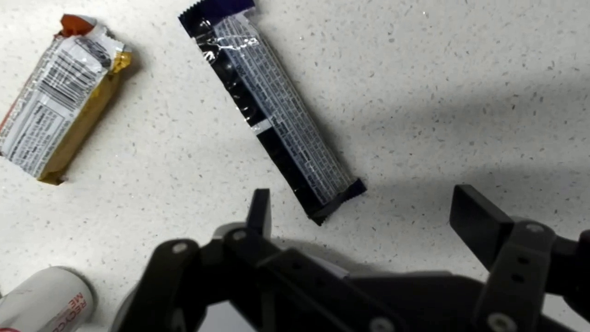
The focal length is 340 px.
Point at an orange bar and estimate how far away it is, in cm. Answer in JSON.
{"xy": [59, 104], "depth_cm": 21.1}
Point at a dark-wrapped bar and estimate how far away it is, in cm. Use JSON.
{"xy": [280, 115], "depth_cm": 21.0}
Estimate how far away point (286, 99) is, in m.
0.21
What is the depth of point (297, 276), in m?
0.09
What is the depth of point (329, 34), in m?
0.21
